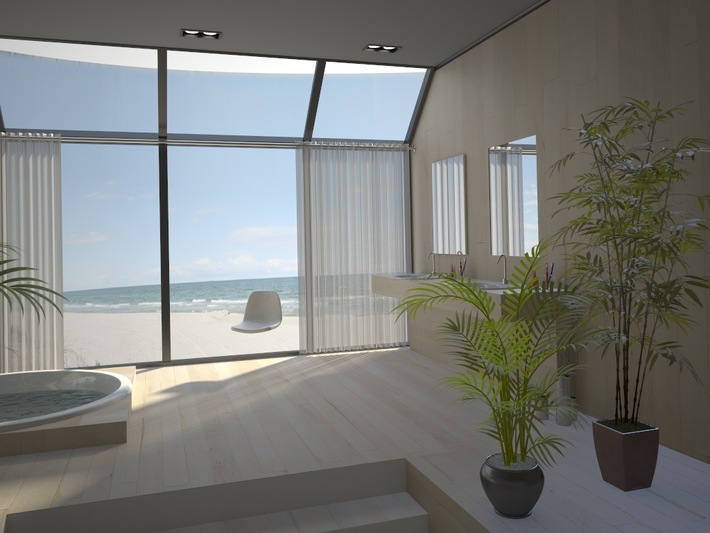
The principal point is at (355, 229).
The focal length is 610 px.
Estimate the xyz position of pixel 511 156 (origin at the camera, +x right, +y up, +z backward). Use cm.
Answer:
(118, 55, -464)

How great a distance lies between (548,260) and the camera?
4.22m

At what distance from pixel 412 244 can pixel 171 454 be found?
12.1 ft

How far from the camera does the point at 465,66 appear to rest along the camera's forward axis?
5.29m

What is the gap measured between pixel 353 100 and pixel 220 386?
1250 centimetres

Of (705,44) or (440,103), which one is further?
(440,103)

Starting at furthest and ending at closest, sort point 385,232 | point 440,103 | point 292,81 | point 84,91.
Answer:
point 292,81
point 84,91
point 385,232
point 440,103

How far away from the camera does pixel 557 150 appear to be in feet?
13.5

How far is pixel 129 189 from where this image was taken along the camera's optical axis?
599 inches

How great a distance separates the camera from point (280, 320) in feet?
18.2

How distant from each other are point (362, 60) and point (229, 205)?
1092 cm

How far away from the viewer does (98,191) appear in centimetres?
1493

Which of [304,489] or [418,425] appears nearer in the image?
[304,489]

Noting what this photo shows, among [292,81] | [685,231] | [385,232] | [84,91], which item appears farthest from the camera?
[292,81]

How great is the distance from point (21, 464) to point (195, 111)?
13.5m

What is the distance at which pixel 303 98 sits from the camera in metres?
16.3

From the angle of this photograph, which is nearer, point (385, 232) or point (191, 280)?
point (385, 232)

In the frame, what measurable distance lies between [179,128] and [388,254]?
430 inches

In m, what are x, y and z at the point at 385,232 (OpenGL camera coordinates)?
(0.31, -0.03, -6.24)

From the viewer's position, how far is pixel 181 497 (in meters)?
2.83

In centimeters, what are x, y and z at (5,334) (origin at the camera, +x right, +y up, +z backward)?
(-295, -89, -518)

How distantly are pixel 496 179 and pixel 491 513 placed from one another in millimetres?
2866

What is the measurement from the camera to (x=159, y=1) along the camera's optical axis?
4.12 m
